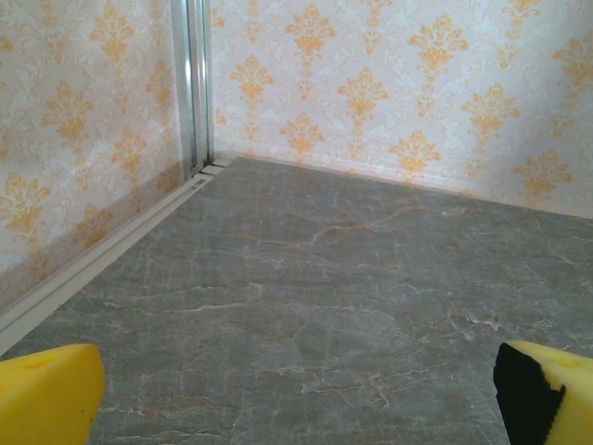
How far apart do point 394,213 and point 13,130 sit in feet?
1.17

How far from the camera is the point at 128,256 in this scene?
0.34 m

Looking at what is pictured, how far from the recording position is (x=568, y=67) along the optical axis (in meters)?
0.40

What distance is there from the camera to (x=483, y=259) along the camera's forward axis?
0.36 m

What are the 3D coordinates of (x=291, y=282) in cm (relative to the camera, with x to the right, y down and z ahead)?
(-0.4, 4.7, 32.1)

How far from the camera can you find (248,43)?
0.49 m

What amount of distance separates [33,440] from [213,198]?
0.37 meters

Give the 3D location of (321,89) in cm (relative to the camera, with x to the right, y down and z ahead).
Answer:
(3.0, -16.2, 48.9)

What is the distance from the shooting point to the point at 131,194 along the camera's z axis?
473 mm

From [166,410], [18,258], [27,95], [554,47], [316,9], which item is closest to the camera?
[166,410]

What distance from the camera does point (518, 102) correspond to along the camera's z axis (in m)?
0.43

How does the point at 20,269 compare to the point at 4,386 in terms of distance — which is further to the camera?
the point at 20,269

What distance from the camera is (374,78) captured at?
1.521ft

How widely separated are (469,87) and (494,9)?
7.7 centimetres

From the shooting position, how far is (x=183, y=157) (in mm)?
556

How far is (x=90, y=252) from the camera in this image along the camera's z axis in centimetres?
35.4

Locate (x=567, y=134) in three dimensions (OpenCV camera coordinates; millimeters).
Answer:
(288, -93, 428)

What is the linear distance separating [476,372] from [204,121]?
437 millimetres

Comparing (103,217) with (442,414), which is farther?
(103,217)

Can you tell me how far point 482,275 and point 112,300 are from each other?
0.976ft

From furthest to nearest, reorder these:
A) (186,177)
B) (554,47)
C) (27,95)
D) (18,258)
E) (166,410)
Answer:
(186,177)
(554,47)
(18,258)
(27,95)
(166,410)

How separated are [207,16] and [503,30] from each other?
334mm
